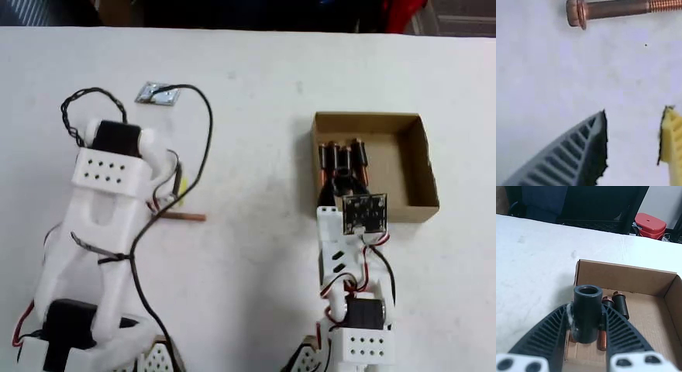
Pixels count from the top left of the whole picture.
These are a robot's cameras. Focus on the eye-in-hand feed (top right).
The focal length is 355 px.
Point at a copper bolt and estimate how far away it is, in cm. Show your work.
Position in the image: (629, 7)
Edges: (566, 12), (676, 10)
Size in pixels = sqrt((676 - 566)^2 + (12 - 10)^2) = 110 px
True size: about 6.8 cm
Distance = focal length * true size / size in pixels = 355 * 6.8 / 110 = 21.9 cm
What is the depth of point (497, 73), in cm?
24.2
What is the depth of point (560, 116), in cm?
24.8
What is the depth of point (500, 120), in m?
0.25
